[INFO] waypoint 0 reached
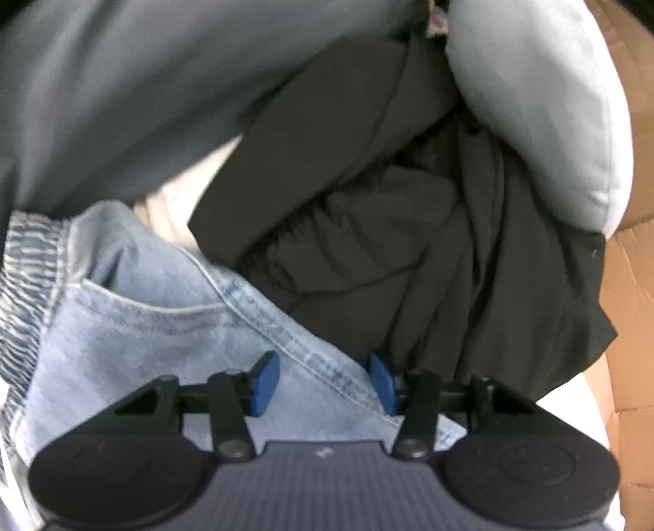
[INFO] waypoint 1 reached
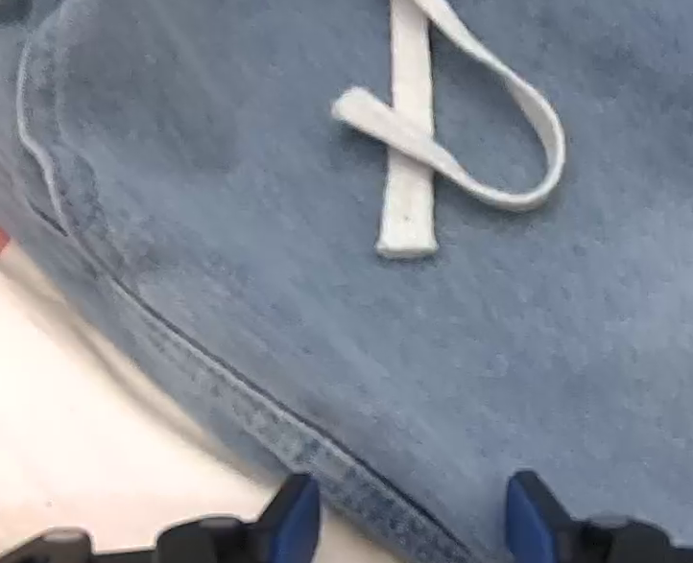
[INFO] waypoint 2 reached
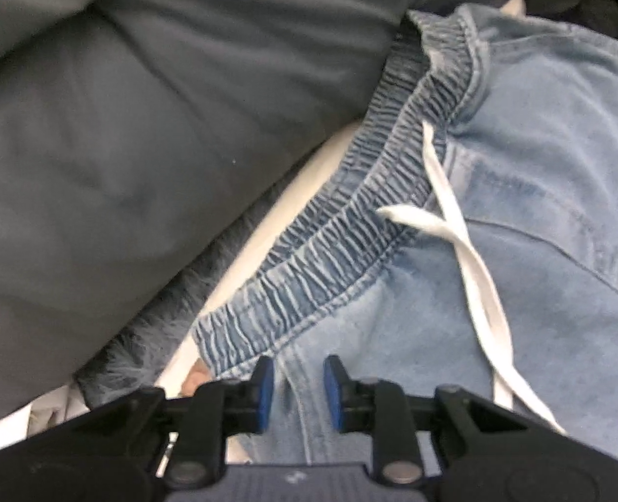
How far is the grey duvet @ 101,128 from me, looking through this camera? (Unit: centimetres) 15.8 cm
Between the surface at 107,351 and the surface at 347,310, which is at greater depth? The surface at 107,351
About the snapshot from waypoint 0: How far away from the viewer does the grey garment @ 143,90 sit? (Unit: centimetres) 9.2 cm
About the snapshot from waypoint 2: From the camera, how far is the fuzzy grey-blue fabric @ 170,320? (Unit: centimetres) 28.0 cm
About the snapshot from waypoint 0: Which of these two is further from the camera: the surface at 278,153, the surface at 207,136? The surface at 207,136
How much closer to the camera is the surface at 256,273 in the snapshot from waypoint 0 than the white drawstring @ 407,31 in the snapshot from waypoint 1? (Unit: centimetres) 6.5 cm
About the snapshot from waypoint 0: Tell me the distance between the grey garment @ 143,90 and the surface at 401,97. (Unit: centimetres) 11.7 cm
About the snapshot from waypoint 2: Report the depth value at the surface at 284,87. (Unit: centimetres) 21.5 cm
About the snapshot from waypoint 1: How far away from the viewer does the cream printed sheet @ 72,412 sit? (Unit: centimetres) 18.7 cm
